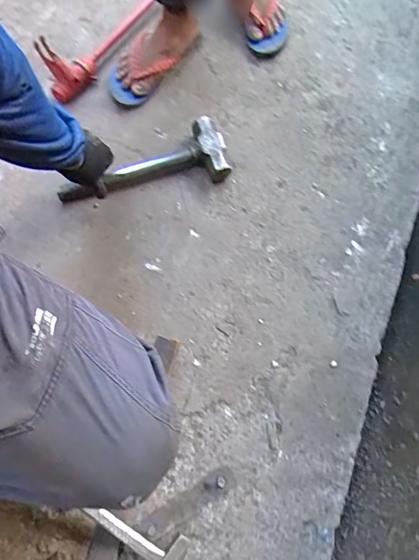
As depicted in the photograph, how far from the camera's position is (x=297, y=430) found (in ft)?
2.472

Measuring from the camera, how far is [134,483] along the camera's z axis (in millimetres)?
431

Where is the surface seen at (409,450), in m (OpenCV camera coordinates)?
(0.387, 0.328, 0.859)

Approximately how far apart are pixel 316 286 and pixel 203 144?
35.5 cm

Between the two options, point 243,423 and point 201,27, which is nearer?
point 243,423

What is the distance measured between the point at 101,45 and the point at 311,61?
0.468m

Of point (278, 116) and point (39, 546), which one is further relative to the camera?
point (278, 116)

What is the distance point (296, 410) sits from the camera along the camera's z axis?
0.761 metres

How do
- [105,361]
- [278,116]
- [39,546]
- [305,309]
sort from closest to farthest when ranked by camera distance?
1. [105,361]
2. [39,546]
3. [305,309]
4. [278,116]

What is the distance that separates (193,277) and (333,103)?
0.485 meters

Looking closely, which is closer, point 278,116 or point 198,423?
point 198,423

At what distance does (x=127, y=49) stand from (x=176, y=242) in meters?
0.443

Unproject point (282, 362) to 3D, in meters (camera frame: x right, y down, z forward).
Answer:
(0.128, 0.145, 0.785)

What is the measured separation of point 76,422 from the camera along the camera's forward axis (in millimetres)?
407

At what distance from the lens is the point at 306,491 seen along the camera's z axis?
2.374 feet

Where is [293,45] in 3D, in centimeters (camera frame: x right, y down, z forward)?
(18.8, -52.2, 98.9)

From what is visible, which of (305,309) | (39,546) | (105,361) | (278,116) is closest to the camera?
(105,361)

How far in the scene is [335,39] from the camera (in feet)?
3.272

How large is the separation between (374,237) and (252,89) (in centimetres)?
40.8

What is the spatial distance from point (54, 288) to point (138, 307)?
342 mm

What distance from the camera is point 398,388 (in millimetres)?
897

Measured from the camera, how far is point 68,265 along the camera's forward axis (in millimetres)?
829

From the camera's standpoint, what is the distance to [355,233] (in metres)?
0.883
